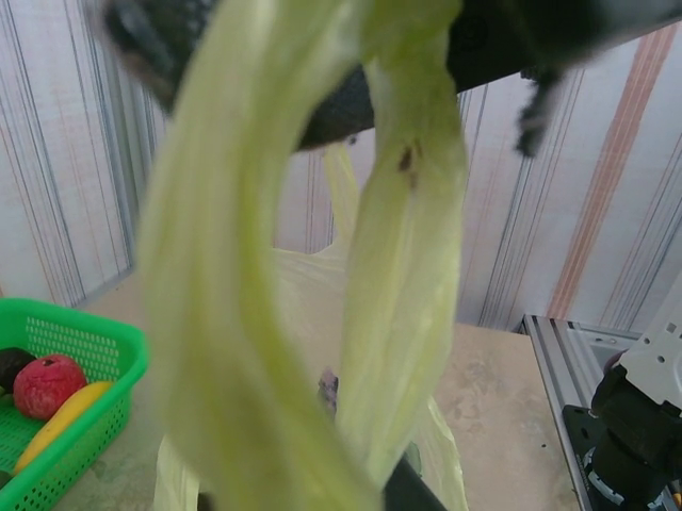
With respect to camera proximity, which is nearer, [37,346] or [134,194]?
[37,346]

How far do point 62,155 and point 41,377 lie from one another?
351 millimetres

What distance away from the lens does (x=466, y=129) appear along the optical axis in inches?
24.41

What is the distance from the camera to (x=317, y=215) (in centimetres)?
73.4

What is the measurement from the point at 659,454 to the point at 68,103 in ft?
2.76

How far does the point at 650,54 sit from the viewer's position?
534 millimetres

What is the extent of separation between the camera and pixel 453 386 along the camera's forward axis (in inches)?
21.97

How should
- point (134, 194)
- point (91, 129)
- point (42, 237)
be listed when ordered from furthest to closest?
point (134, 194)
point (91, 129)
point (42, 237)

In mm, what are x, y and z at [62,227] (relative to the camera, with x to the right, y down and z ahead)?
(-431, -40, 646)

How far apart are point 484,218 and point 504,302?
0.531ft

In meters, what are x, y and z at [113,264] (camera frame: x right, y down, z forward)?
(-0.416, 0.022, 0.769)

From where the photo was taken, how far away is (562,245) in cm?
66.0

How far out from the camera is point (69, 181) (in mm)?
646

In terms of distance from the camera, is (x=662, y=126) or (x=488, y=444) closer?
(x=488, y=444)

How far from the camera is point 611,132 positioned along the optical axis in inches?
22.84

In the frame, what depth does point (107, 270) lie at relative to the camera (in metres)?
0.76

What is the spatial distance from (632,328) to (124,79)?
0.95 meters

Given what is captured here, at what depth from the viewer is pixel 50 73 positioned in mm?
585

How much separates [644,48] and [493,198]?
263mm

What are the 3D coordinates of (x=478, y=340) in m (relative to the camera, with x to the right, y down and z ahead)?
(0.224, 0.137, 0.652)

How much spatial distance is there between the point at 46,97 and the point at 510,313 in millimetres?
805

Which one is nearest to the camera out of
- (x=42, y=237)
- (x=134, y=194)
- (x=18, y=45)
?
(x=18, y=45)
